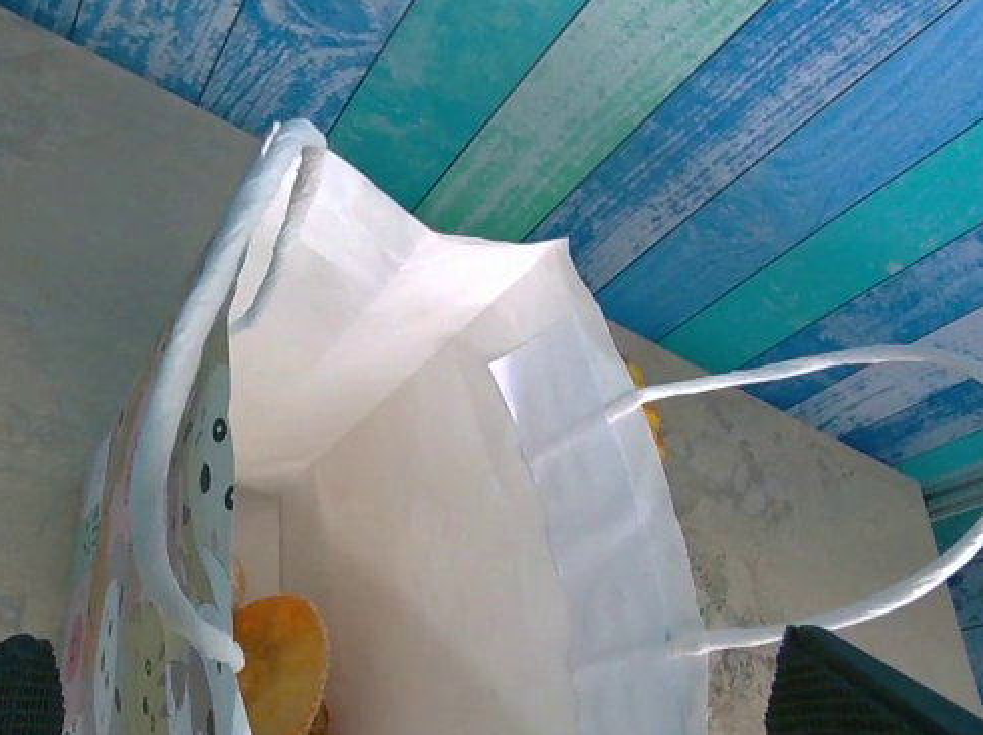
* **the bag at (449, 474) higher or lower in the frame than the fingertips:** Higher
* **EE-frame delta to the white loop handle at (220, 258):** Left: 0.04 m, up: 0.02 m, forward: 0.10 m
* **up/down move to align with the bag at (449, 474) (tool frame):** Down: 0.10 m
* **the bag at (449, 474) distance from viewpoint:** 0.32 m
